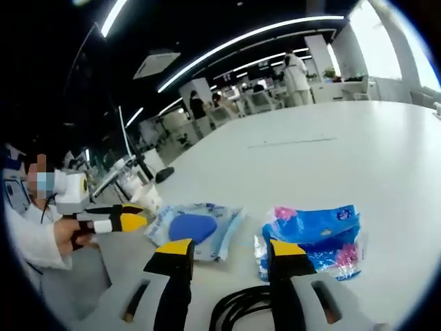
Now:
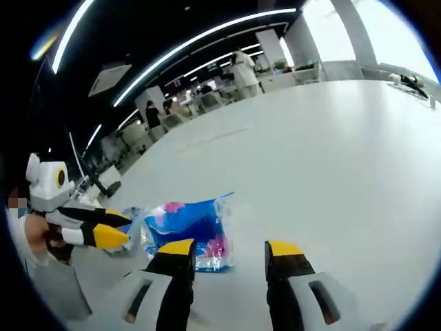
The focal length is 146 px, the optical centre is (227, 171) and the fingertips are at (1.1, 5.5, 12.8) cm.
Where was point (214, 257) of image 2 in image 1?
[345, 266]
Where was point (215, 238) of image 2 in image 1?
[342, 248]
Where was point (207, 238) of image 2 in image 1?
[335, 248]
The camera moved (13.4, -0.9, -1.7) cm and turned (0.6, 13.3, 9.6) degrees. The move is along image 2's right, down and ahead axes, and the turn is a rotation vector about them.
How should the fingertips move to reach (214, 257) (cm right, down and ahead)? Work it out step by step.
Same point in image 1: (345, 266)
Lens distortion: too large to triangulate
Depth by eye ≈ 13.8 cm
Right of the camera ≈ -1.4 cm
Down from the camera ≈ 9.3 cm
Offset = (right, down, depth) − fingertips = (-1.4, 9.3, 13.8) − (1.1, 5.5, 12.8) = (-2.5, 3.8, 1.0) cm
Between the fingers? no
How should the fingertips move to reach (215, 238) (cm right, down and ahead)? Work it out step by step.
Same point in image 1: (342, 248)
Lens distortion: too large to triangulate
Depth by eye ≈ 15.7 cm
Right of the camera ≈ -1.4 cm
Down from the camera ≈ 7.7 cm
Offset = (right, down, depth) − fingertips = (-1.4, 7.7, 15.7) − (1.1, 5.5, 12.8) = (-2.5, 2.2, 2.9) cm
Between the fingers? no
